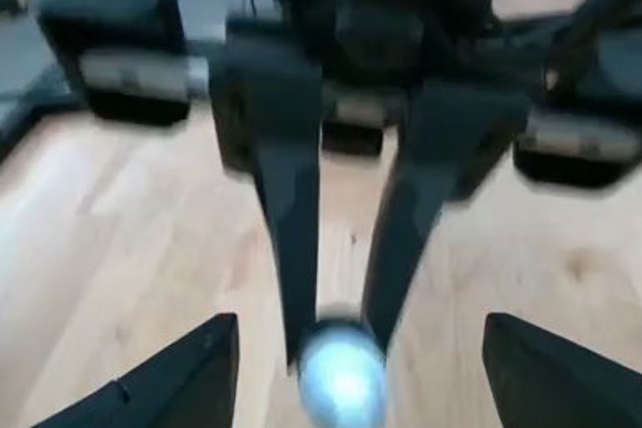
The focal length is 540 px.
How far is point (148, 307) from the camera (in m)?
0.332
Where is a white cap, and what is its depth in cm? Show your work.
Position in the image: (340, 380)
Edge pixels: (299, 384), (385, 384)
Size in pixels = 385 - 299 = 86 px
Actual size ≈ 1.7 cm
Depth = focal length · actual size / size in pixels = 540 · 1.7 / 86 = 10.7 cm
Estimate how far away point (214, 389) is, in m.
0.086
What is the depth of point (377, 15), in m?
0.143
